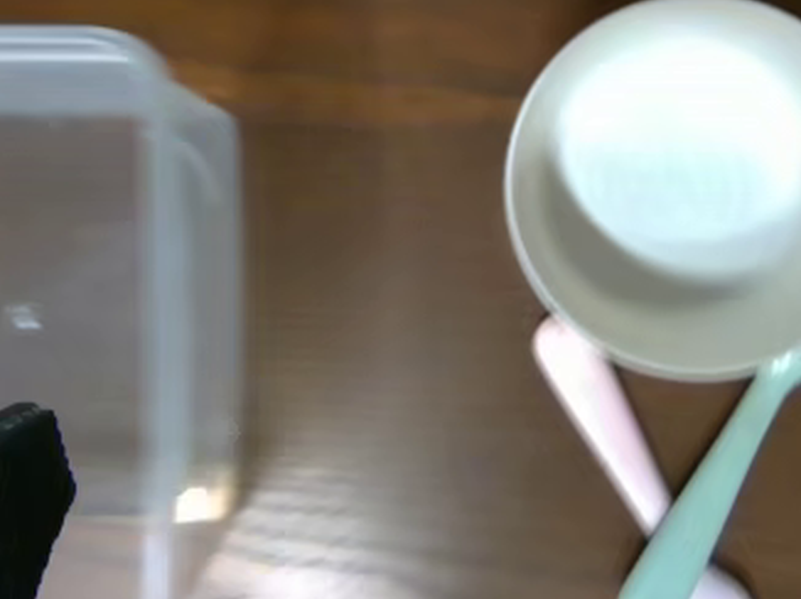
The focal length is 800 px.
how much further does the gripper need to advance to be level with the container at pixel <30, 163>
0.214m.
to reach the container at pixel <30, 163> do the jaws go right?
No.
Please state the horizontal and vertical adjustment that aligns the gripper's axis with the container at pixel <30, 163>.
Left by 0.160m, then down by 0.049m.
